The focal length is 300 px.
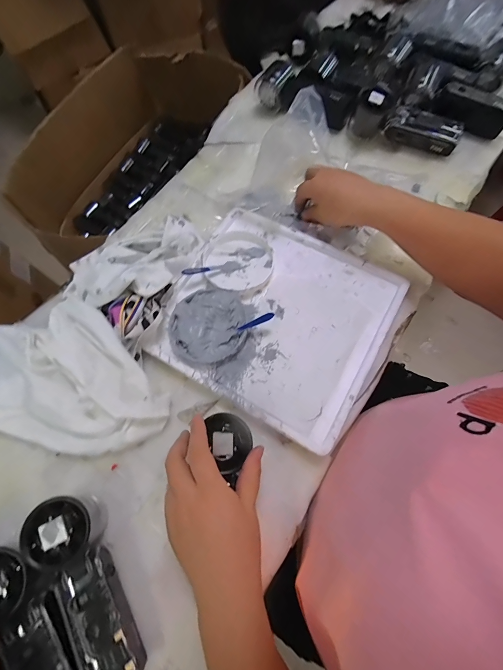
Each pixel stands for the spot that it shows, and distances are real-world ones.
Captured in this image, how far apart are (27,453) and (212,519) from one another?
249 mm

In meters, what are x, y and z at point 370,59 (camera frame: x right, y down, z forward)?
(0.207, -0.479, 0.524)

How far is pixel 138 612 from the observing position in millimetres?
290

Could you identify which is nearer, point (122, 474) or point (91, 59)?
point (122, 474)

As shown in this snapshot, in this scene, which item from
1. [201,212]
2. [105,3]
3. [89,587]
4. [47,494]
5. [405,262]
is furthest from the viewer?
[105,3]

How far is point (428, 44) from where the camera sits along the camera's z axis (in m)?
0.492

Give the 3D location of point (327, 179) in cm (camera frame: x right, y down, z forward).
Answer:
(9.7, -20.0, 38.8)

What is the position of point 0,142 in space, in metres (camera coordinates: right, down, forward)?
(-1.270, -0.975, 1.526)

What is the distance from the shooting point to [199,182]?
1.687 feet

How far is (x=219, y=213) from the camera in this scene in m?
0.494

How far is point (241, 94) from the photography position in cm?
57.3

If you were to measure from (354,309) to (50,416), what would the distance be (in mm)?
386

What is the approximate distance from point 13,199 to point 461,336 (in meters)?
1.360

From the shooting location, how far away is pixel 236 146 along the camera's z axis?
1.743 feet

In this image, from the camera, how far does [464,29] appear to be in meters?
0.468

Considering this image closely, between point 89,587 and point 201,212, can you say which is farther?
point 201,212

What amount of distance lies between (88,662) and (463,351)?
1.221 metres

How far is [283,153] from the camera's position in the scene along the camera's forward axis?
16.07 inches

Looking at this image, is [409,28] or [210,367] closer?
[210,367]

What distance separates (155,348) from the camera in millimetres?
378

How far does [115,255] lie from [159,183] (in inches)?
25.28

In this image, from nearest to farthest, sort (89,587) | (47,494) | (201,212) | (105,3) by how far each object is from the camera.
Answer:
(89,587) < (47,494) < (201,212) < (105,3)

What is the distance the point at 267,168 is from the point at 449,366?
3.371 feet
